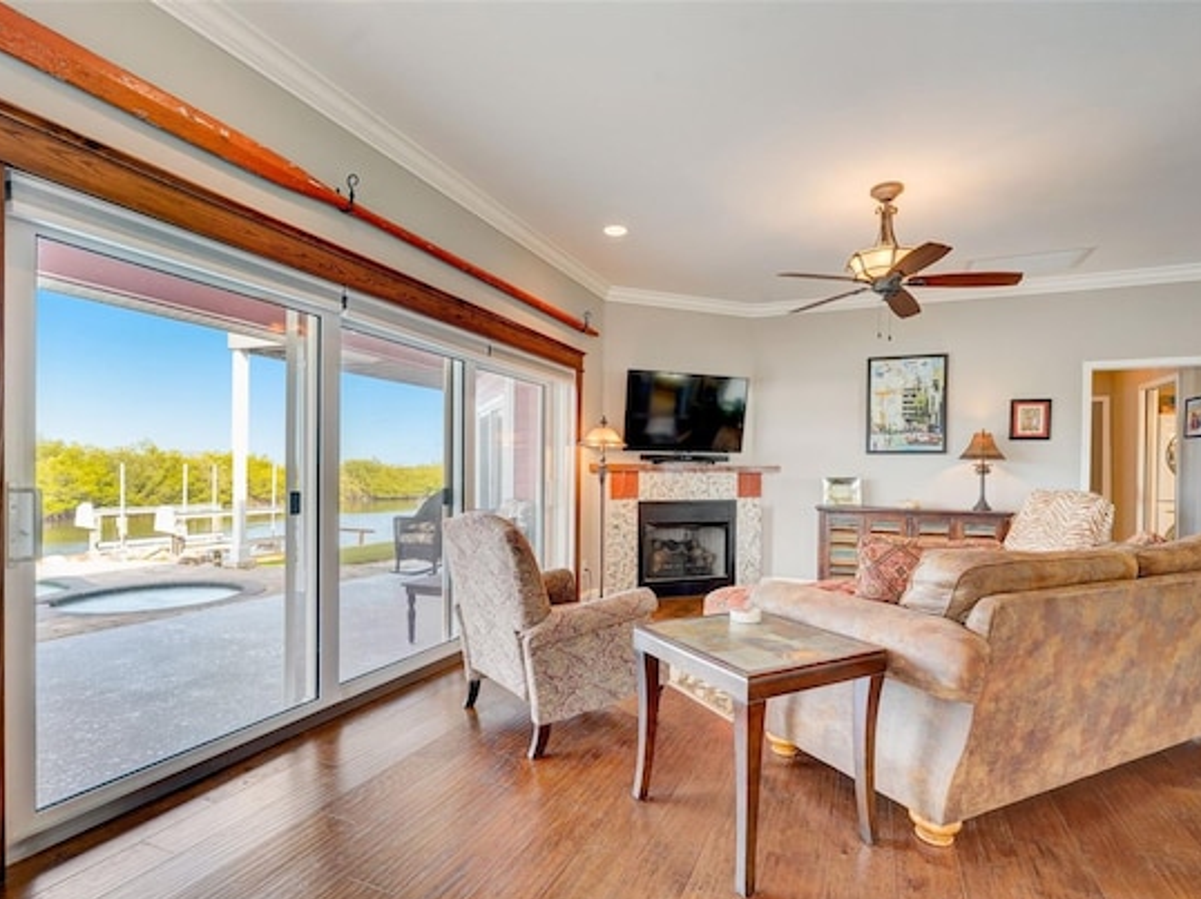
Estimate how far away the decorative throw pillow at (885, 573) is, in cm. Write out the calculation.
Edge pixels: (857, 547), (925, 547)
Physical span: about 25.5 cm
Apparent span = 925 - 857 = 68 px
Focal length: about 620 px
Distance from the camera = focal length * physical span / apparent span = 620 * 25.5 / 68 = 232.5 cm
